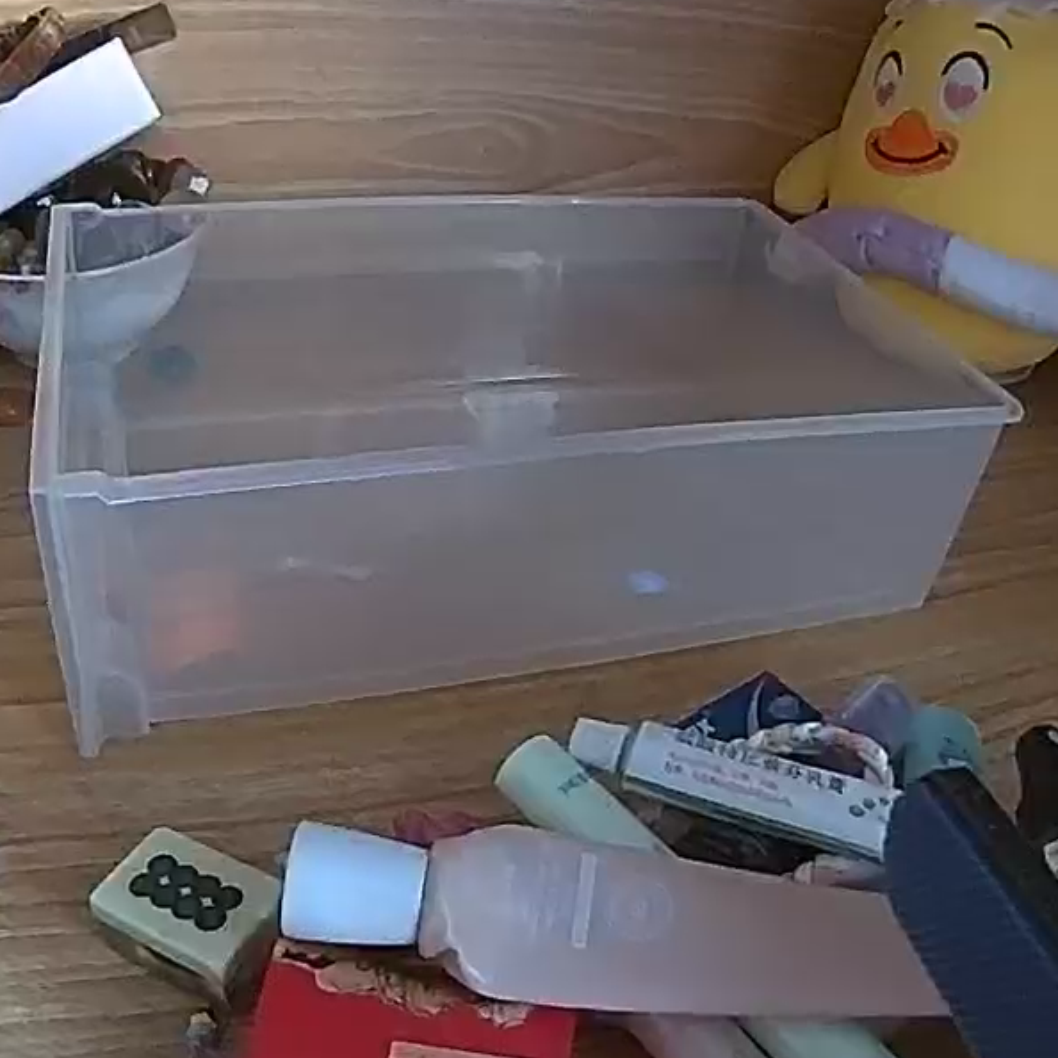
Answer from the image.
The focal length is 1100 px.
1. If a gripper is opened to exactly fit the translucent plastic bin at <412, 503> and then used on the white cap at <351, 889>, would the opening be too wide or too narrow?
too wide
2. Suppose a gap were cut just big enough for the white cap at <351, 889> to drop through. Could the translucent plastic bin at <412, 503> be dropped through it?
no
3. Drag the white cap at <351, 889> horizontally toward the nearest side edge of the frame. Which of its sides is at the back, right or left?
right
